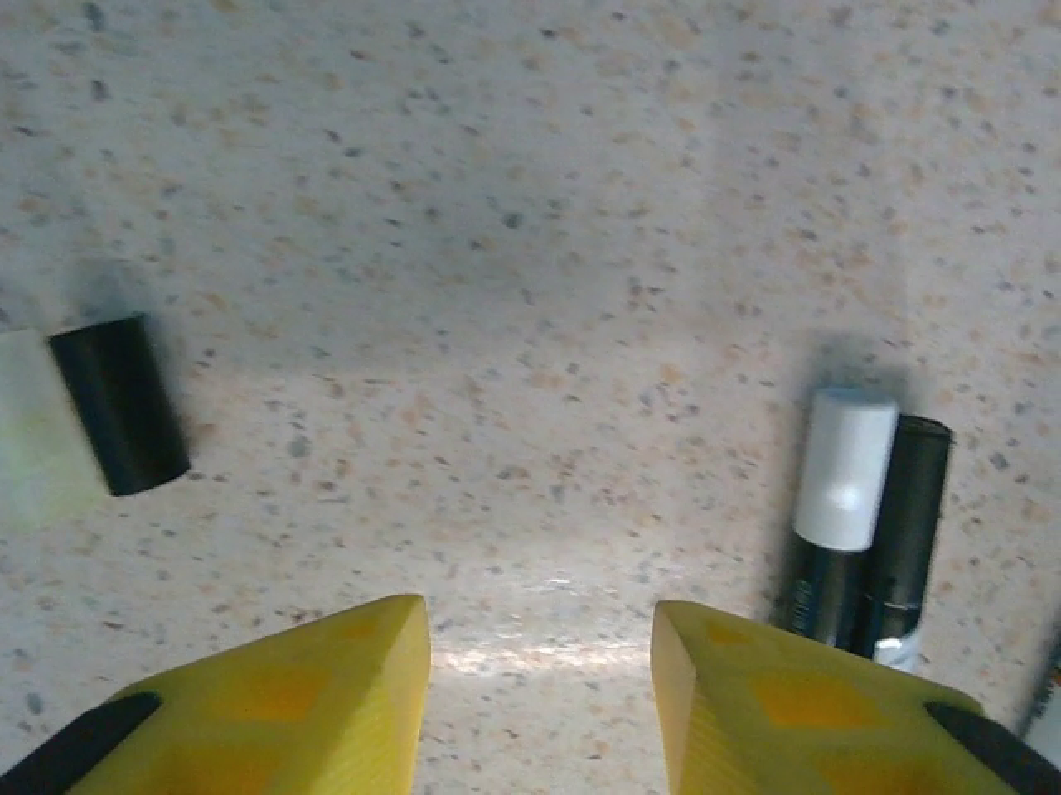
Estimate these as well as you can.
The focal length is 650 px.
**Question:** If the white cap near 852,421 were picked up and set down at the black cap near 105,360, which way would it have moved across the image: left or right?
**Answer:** Left

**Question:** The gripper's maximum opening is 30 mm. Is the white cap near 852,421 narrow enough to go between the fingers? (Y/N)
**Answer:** Y

